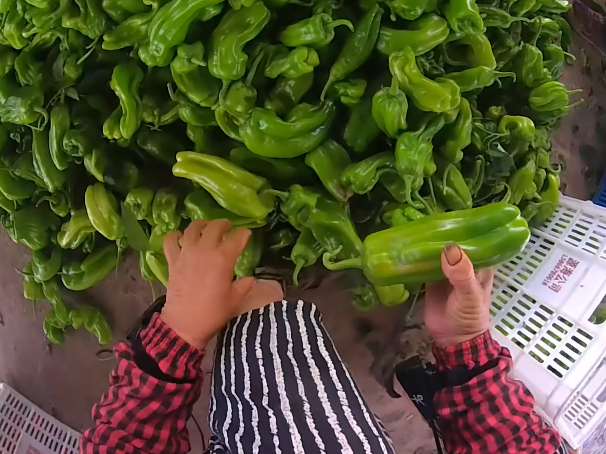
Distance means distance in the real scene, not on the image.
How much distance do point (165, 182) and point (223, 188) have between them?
140 mm

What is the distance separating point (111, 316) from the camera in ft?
1.719

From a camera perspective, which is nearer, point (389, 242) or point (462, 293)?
point (462, 293)

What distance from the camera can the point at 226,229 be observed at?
33.5cm

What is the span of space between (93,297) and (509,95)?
881 mm

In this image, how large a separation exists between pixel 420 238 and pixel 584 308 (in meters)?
0.381

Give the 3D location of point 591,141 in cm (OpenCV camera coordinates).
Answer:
(72.5, -24.1, 55.2)

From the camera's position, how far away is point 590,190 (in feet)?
1.918

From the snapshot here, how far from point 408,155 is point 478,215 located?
13.2 centimetres

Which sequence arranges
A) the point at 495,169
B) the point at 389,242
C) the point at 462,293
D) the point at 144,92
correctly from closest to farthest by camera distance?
1. the point at 462,293
2. the point at 389,242
3. the point at 144,92
4. the point at 495,169

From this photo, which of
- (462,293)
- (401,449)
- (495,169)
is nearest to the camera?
(462,293)

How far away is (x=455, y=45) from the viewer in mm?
404

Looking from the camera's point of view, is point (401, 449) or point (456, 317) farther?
point (401, 449)

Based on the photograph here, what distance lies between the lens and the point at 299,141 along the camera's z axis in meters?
0.367

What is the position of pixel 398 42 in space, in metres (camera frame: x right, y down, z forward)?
(0.105, -0.227, 0.330)

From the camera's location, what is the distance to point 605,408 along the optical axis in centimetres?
47.6

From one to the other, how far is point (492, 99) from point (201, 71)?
1.572 ft

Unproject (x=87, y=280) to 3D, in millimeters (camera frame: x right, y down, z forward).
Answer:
(-381, 84, 458)

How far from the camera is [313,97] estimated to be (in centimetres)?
39.6

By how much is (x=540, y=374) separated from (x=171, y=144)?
26.16 inches

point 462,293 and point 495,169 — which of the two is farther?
point 495,169

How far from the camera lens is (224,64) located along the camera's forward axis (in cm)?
31.3

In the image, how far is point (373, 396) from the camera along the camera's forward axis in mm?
673
